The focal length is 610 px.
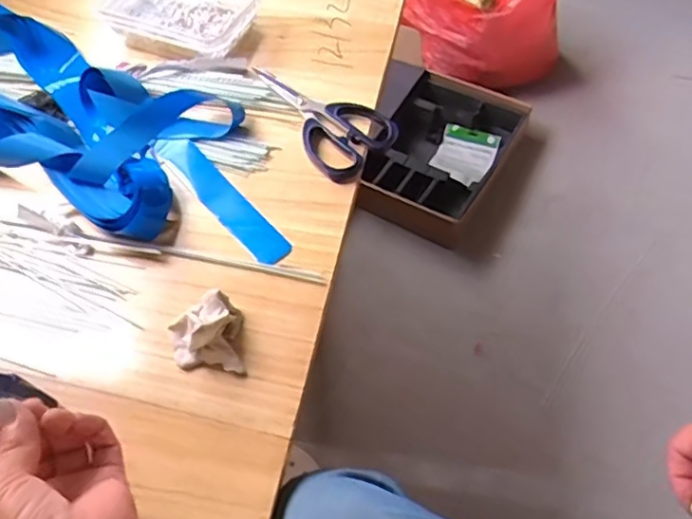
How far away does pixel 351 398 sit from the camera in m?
1.048

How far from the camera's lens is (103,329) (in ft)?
1.783

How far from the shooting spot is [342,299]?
41.50 inches

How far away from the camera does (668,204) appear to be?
4.009ft

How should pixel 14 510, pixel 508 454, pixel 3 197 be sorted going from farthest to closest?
pixel 508 454 → pixel 3 197 → pixel 14 510

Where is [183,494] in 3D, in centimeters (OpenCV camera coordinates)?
(-12.3, 17.8, 46.1)

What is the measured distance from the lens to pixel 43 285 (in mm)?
565

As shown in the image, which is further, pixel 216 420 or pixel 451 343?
pixel 451 343

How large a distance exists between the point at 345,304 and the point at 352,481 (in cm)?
57.7

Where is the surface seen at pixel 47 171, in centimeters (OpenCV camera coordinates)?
(-30.5, -9.0, 62.2)

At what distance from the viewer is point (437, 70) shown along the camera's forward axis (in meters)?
1.324

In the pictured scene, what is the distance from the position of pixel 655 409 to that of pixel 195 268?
1.115 metres

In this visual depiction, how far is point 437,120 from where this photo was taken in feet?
4.296

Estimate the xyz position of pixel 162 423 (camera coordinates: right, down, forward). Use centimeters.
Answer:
(-14.8, 13.3, 49.3)

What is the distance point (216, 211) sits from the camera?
610mm

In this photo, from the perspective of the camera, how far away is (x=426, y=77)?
131.8cm

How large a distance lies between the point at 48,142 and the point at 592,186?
102.2cm

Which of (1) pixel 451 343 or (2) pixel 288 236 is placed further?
(1) pixel 451 343

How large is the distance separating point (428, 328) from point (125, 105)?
2.091 feet

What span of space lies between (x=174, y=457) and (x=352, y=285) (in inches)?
24.41

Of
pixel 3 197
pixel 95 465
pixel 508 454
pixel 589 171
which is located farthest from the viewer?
pixel 589 171

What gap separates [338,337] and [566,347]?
45.9 centimetres

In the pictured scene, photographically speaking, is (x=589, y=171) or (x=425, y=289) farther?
(x=589, y=171)
